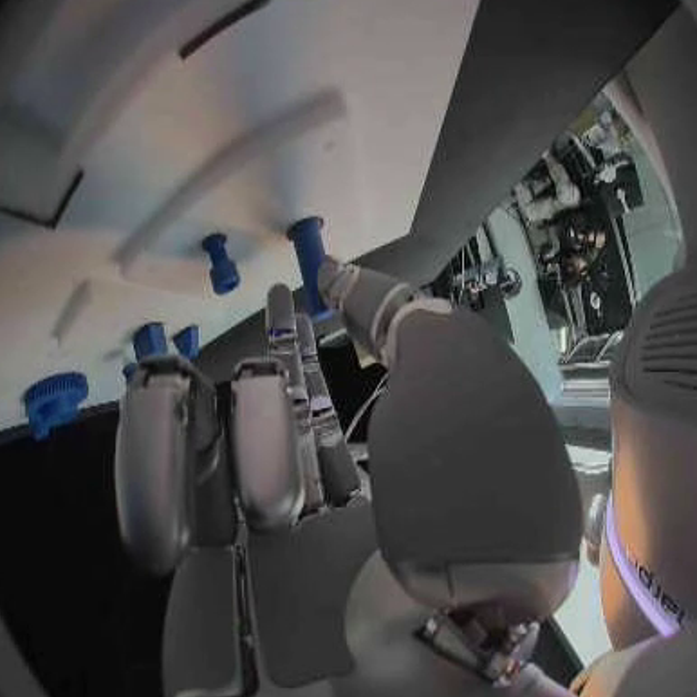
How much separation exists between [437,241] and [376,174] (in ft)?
0.716

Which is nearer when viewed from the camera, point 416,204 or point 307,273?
point 307,273

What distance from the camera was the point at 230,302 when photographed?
0.177 m

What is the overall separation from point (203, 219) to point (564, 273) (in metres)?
3.154

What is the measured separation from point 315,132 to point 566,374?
4016 millimetres

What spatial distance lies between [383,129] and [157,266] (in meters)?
0.114

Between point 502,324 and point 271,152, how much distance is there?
1.567m

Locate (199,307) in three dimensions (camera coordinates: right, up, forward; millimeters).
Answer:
(-105, 24, 155)

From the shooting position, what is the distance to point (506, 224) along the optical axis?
224.6 centimetres

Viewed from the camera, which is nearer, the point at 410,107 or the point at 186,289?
the point at 410,107

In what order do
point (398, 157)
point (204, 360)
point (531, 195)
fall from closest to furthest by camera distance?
point (398, 157) → point (204, 360) → point (531, 195)

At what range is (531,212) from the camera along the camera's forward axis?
187.2 centimetres

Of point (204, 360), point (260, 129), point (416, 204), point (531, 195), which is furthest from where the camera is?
point (531, 195)

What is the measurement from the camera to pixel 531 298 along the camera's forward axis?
8.001ft

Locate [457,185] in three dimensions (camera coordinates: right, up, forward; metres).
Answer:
(0.088, 0.110, 0.173)

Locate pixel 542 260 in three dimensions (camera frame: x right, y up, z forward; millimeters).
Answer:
(2255, 863, 2234)

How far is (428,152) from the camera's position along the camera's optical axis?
4.71 inches

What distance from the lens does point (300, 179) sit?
3.90 inches

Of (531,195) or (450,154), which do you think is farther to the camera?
(531,195)

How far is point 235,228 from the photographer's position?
105 mm

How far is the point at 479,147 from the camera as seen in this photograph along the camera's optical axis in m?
0.129

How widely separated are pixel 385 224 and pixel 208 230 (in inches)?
5.32

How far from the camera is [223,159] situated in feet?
0.225
